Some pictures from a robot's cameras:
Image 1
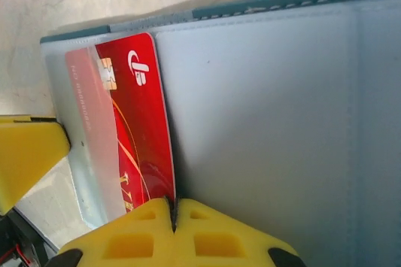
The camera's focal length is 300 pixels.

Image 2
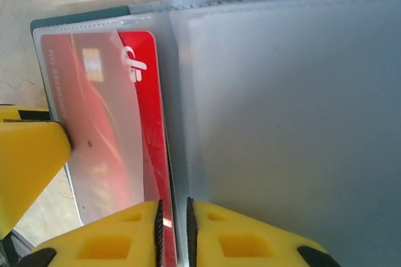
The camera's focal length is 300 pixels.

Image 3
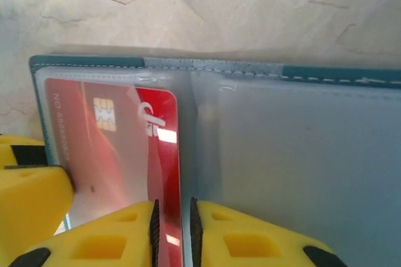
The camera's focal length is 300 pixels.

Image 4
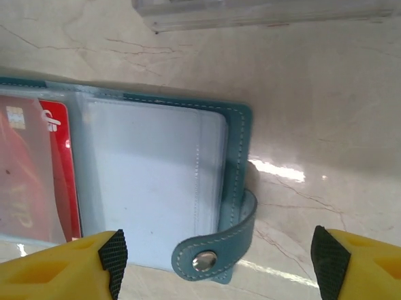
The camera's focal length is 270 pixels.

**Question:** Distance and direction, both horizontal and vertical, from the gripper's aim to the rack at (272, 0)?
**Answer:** 20mm right and 77mm up in the gripper frame.

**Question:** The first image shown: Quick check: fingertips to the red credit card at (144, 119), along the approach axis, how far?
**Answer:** 18mm along the approach axis.

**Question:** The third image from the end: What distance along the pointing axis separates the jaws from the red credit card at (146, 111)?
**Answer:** About 13mm, forward only.

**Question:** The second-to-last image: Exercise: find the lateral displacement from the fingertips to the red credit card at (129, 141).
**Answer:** It comes to 14mm left.

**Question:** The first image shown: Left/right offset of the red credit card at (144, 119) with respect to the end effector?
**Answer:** Roughly 10mm left for the red credit card at (144, 119).

